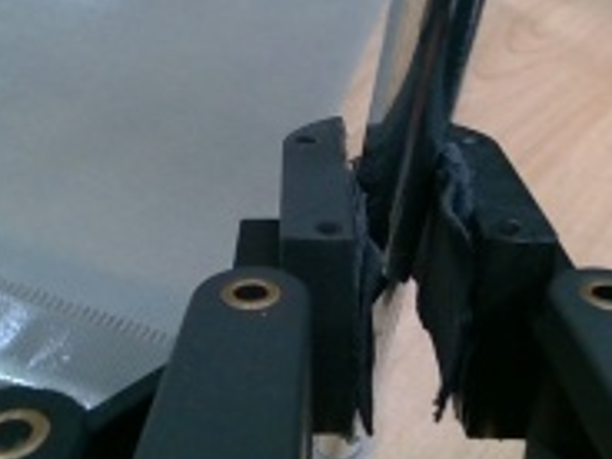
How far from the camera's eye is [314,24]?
286 millimetres

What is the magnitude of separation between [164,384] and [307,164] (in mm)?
41

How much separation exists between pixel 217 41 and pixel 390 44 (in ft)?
0.633

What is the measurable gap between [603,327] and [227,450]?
0.123ft

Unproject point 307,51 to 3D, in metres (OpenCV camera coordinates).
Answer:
(0.001, -0.068, 0.272)

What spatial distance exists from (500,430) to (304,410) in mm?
36

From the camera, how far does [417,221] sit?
0.323 ft

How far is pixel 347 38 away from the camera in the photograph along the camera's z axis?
282 mm

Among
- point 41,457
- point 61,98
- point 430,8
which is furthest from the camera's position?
point 61,98

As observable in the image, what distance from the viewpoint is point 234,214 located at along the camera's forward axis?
20.7cm

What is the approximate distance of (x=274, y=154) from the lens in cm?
22.7

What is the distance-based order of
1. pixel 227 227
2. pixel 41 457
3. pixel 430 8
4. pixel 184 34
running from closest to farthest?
1. pixel 41 457
2. pixel 430 8
3. pixel 227 227
4. pixel 184 34

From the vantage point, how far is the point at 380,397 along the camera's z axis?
0.171 metres

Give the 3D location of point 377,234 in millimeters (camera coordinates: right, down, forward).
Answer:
(10, 1, 98)

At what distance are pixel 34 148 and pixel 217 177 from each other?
5.6 centimetres

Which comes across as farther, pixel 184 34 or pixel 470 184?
pixel 184 34

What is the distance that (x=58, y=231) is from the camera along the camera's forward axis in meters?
0.194

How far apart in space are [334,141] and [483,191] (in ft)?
0.079

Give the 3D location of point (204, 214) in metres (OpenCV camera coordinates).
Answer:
(-0.029, -0.005, 0.205)

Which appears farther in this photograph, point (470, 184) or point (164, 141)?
point (164, 141)

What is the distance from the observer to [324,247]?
0.260 ft

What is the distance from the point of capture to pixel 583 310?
0.236 feet

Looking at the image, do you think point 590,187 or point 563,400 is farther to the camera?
point 590,187
